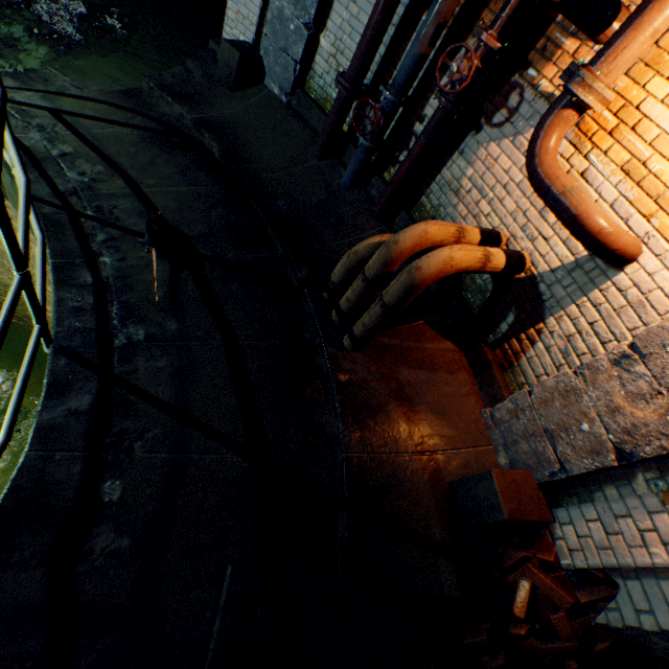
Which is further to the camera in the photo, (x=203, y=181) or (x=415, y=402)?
(x=203, y=181)

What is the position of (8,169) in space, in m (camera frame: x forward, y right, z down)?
(2.90, -2.82, -1.43)

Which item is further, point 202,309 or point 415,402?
point 415,402

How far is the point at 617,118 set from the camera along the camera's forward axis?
94.3 inches

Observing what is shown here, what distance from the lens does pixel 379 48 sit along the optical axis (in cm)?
380

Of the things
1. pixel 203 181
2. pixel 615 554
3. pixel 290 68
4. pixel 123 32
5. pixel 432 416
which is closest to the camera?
pixel 615 554

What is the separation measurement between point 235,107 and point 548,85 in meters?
3.75

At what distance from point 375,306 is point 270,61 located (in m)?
4.05

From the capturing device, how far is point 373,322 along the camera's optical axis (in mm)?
2861

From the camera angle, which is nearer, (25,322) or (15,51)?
(15,51)

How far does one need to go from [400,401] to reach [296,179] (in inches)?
121

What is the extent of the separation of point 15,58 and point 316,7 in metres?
3.51

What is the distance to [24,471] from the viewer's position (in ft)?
6.06

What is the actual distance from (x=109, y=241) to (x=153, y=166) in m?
1.22

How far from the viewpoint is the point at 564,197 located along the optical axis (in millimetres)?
2332

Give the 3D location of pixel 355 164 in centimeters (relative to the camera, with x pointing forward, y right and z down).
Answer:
(408, 26, -207)

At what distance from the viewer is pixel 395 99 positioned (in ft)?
11.3

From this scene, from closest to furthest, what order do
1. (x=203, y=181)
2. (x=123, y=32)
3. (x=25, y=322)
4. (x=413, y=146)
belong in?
(x=413, y=146), (x=203, y=181), (x=123, y=32), (x=25, y=322)

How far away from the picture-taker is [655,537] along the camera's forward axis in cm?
190

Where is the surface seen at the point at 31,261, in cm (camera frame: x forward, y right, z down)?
(474, -429, -103)

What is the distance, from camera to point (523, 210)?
9.77ft

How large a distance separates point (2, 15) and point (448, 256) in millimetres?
6158

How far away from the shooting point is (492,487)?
2.35m
